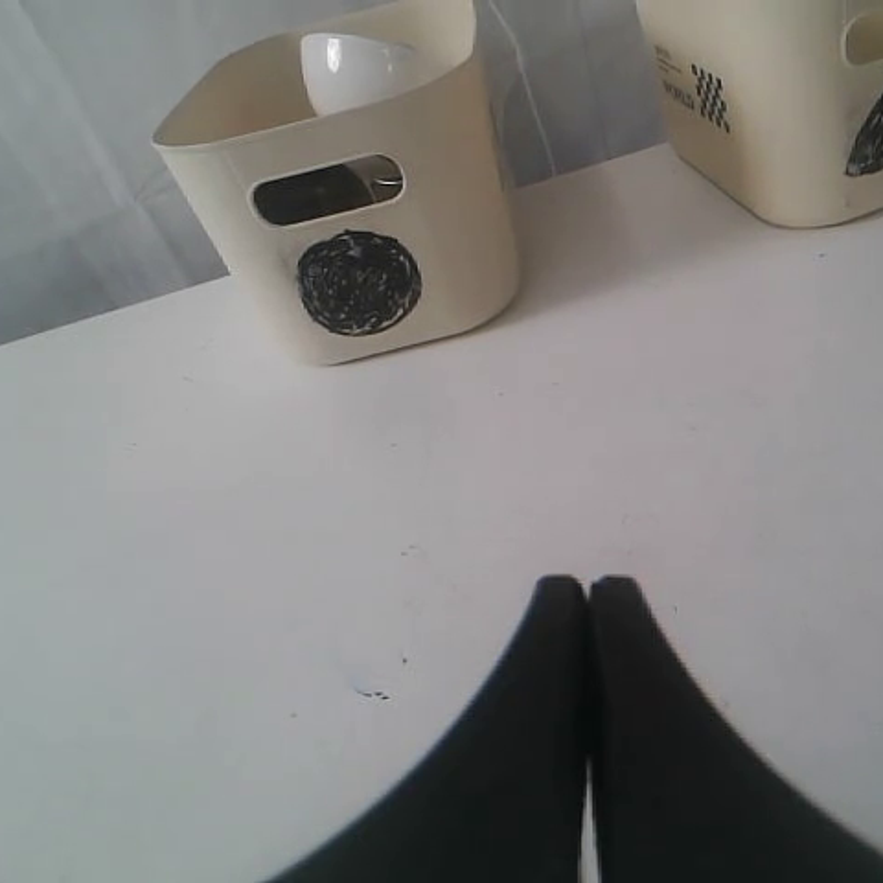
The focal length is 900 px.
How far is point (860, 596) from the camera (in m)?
0.303
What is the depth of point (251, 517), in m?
0.425
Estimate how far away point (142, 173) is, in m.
0.701
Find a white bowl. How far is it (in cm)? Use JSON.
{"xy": [350, 72], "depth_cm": 51.6}
